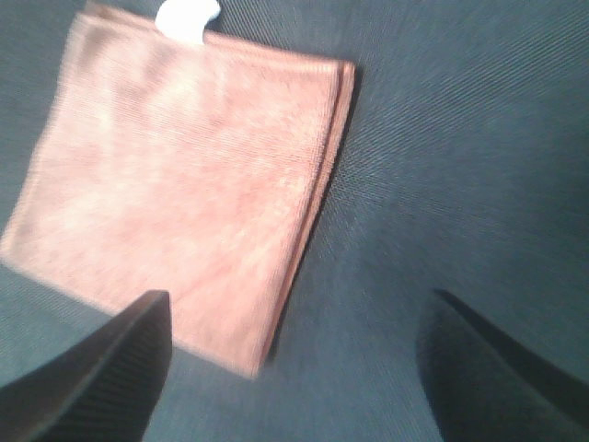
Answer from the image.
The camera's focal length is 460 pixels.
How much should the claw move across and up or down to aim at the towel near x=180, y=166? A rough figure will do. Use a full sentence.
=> To center the towel on the tool axis, the gripper moves 0.06m to the left and 0.00m up.
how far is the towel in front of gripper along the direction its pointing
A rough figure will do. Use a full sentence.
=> Depth-wise, along the approach, the towel lies in front of the fingers by 0.15m.
